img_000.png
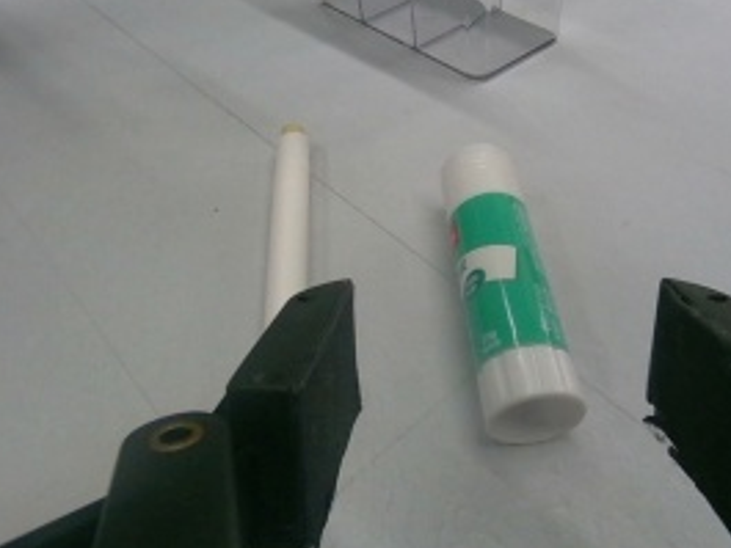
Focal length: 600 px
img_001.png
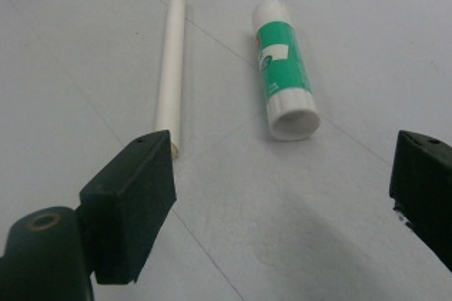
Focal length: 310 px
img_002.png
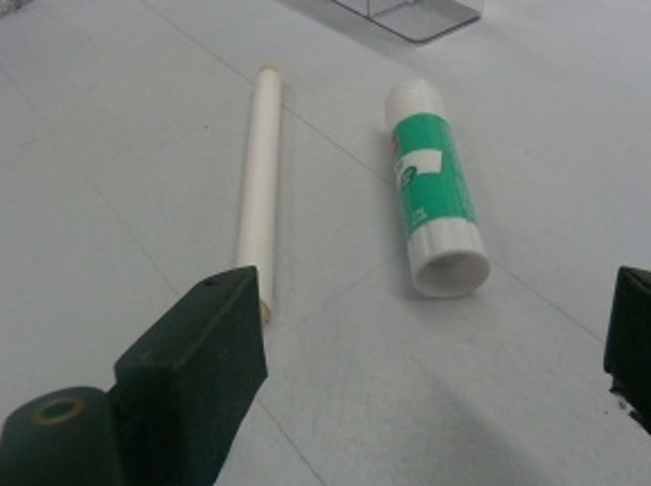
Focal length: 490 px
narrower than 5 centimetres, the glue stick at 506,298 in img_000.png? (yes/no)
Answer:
Yes.
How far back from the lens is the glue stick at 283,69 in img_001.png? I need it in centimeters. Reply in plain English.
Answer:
Relative to the camera, the glue stick at 283,69 in img_001.png sits at a depth of 16.0 centimetres.
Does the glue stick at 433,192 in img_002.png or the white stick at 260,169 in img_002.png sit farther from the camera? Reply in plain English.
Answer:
Between the glue stick at 433,192 in img_002.png and the white stick at 260,169 in img_002.png, the greater distance from the camera belongs to the white stick.
